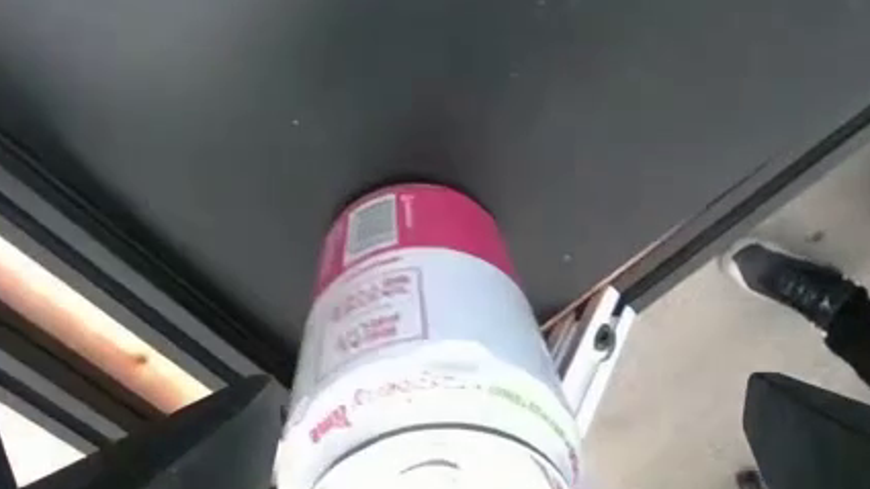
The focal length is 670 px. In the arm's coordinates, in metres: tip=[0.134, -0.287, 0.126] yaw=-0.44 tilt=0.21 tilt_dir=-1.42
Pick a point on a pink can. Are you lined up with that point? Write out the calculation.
Pink can: pixel (412, 416)
Spot straight below the gripper: (432, 144)
Gap right in the image ≈ -0.016 m
Gap up in the image ≈ -0.015 m
Image right, in the arm's axes = (cos(yaw), sin(yaw)) = (cos(-0.44), sin(-0.44)) = (0.905, -0.426)
Image up, in the arm's axes = (-sin(yaw), cos(yaw)) = (0.426, 0.905)
Move = gap right * image right + gap up * image up = -0.016 * (0.905, -0.426) + (-0.015) * (0.426, 0.905) = (-0.021, -0.007) m
New position = tip + move = (0.134, -0.287) + (-0.021, -0.007) = (0.113, -0.294) m
Distance to move = sqrt((-0.021)^2 + (-0.007)^2) = 0.022 m
Lined up (within 0.02 m)? 0.022 >= 0.02, so no
